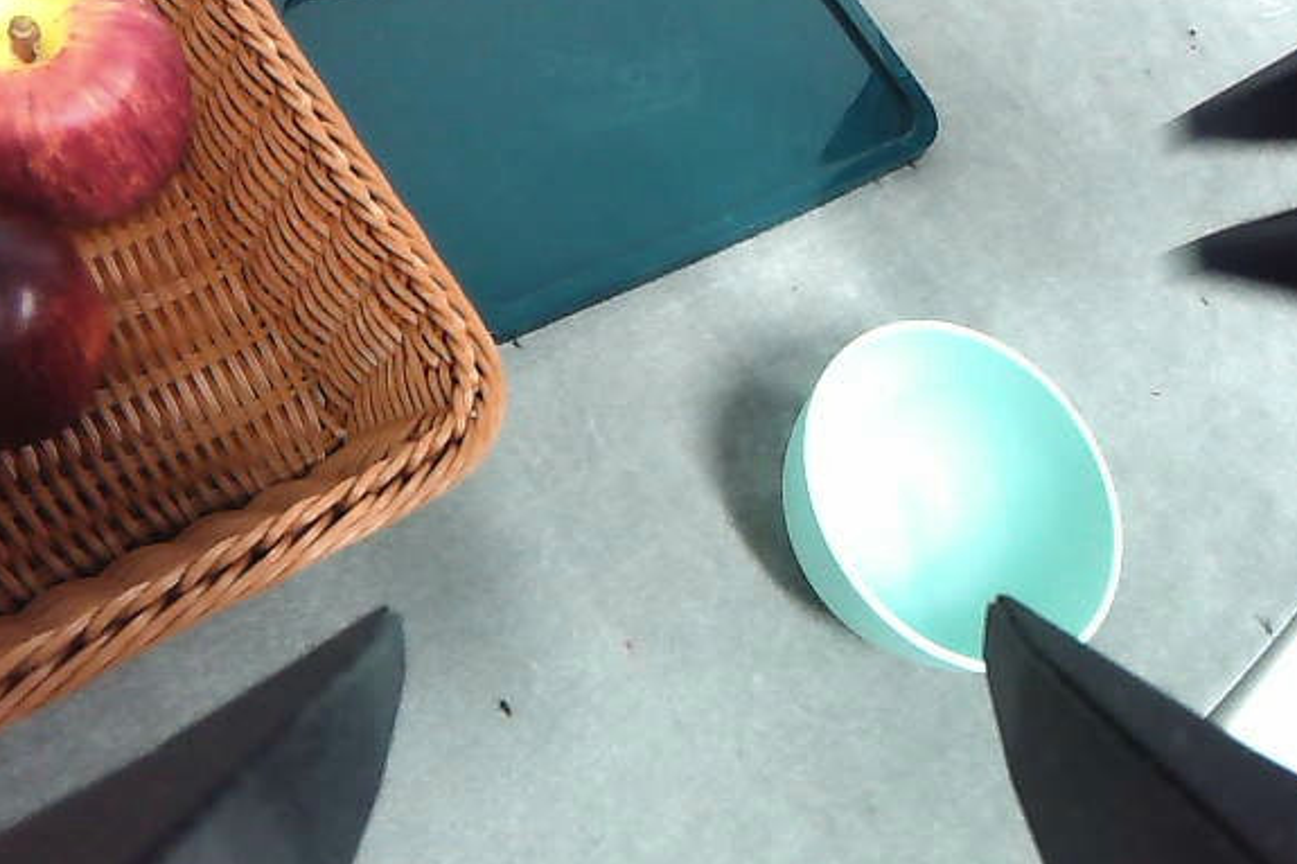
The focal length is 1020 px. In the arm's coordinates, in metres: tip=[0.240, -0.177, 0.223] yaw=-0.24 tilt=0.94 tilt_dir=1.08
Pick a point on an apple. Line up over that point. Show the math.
Apple: at (62, 80)
Going straight down, the gripper lands at: (474, 845)
Error right in the picture ≈ -0.133 m
Error up in the picture ≈ 0.161 m
Picture right, in the arm's axes = (cos(yaw), sin(yaw)) = (cos(-0.24), sin(-0.24)) = (0.971, -0.238)
Picture up, in the arm's axes = (-sin(yaw), cos(yaw)) = (0.238, 0.971)
Move = error right × picture right + error up × picture up = -0.133 × (0.971, -0.238) + 0.161 × (0.238, 0.971) = (-0.091, 0.188) m
Goal = tip + move = (0.240, -0.177) + (-0.091, 0.188) = (0.149, 0.011) m
Length of the move = √((-0.091)² + 0.188²) = 0.209 m
Lined up already (within 0.02 m)? 0.209 ≥ 0.02, so no
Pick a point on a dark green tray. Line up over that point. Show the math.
Dark green tray: at (616, 68)
Going straight down, the gripper lands at: (474, 845)
Error right in the picture ≈ 0.023 m
Error up in the picture ≈ 0.294 m
Picture right, in the arm's axes = (cos(yaw), sin(yaw)) = (cos(-0.24), sin(-0.24)) = (0.971, -0.238)
Picture up, in the arm's axes = (-sin(yaw), cos(yaw)) = (0.238, 0.971)
Move = error right × picture right + error up × picture up = 0.023 × (0.971, -0.238) + 0.294 × (0.238, 0.971) = (0.092, 0.280) m
Goal = tip + move = (0.240, -0.177) + (0.092, 0.280) = (0.332, 0.103) m
Length of the move = √(0.092² + 0.280²) = 0.295 m
Lined up already (within 0.02 m)? 0.295 ≥ 0.02, so no
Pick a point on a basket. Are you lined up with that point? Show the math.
Basket: at (301, 294)
Going straight down, the gripper lands at: (474, 845)
Error right in the picture ≈ -0.073 m
Error up in the picture ≈ 0.146 m
Picture right, in the arm's axes = (cos(yaw), sin(yaw)) = (cos(-0.24), sin(-0.24)) = (0.971, -0.238)
Picture up, in the arm's axes = (-sin(yaw), cos(yaw)) = (0.238, 0.971)
Move = error right × picture right + error up × picture up = -0.073 × (0.971, -0.238) + 0.146 × (0.238, 0.971) = (-0.036, 0.159) m
Goal = tip + move = (0.240, -0.177) + (-0.036, 0.159) = (0.204, -0.018) m
Length of the move = √((-0.036)² + 0.159²) = 0.163 m
Lined up (within 0.02 m)? 0.163 ≥ 0.02, so no
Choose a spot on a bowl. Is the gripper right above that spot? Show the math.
Bowl: at (953, 486)
Going straight down, the gripper lands at: (474, 845)
Error right in the picture ≈ 0.172 m
Error up in the picture ≈ 0.137 m
Picture right, in the arm's axes = (cos(yaw), sin(yaw)) = (cos(-0.24), sin(-0.24)) = (0.971, -0.238)
Picture up, in the arm's axes = (-sin(yaw), cos(yaw)) = (0.238, 0.971)
Move = error right × picture right + error up × picture up = 0.172 × (0.971, -0.238) + 0.137 × (0.238, 0.971) = (0.200, 0.092) m
Goal = tip + move = (0.240, -0.177) + (0.200, 0.092) = (0.440, -0.085) m
Length of the move = √(0.200² + 0.092²) = 0.220 m
Lined up (within 0.02 m)? 0.220 ≥ 0.02, so no
